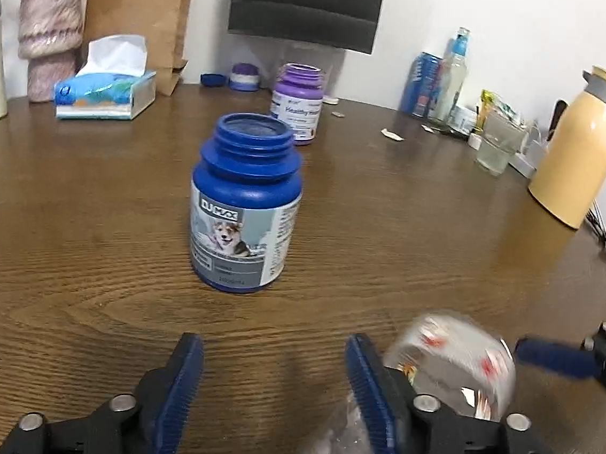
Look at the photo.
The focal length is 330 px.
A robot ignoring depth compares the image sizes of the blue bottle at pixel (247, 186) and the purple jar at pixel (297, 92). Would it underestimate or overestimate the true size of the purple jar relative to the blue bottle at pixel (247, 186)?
underestimate

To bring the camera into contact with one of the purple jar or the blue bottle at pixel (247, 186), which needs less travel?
the blue bottle

